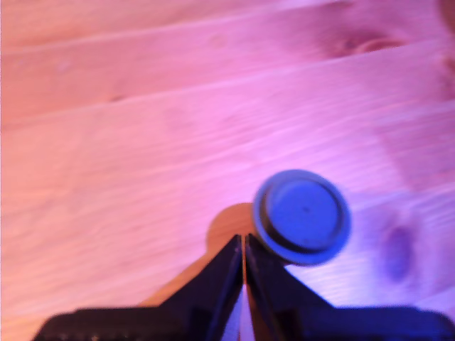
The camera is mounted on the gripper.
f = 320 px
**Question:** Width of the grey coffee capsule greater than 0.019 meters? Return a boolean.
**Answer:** True

